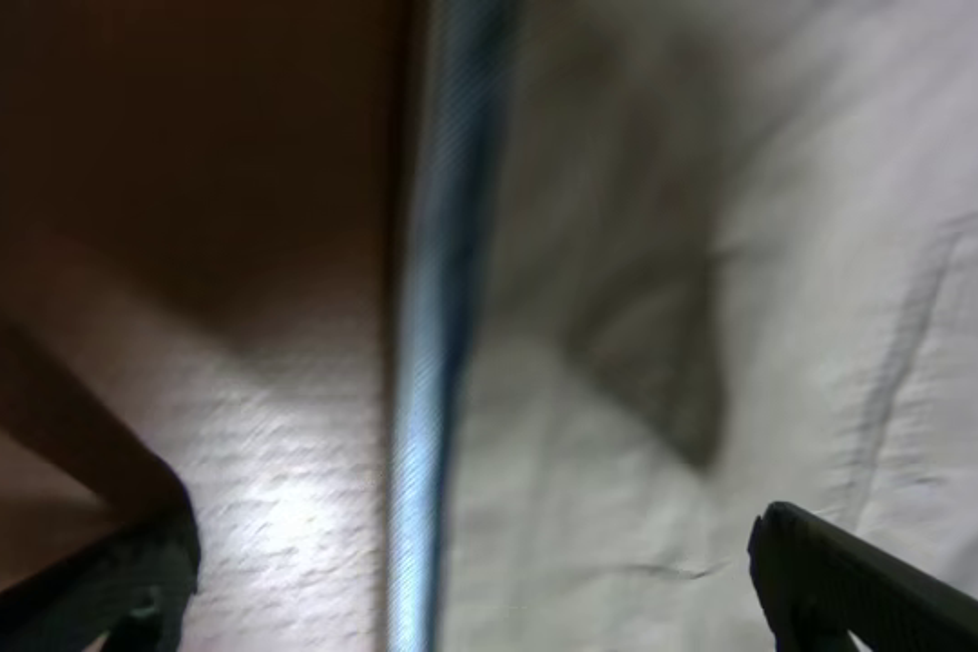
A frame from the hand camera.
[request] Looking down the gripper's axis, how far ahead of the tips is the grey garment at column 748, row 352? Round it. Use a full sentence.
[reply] The axial distance from the jaws to the grey garment is 5 centimeters.
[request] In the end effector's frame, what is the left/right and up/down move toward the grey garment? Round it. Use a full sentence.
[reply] The planar move that aligns the end effector with the grey garment is 7 centimeters to the right and 1 centimeter up.
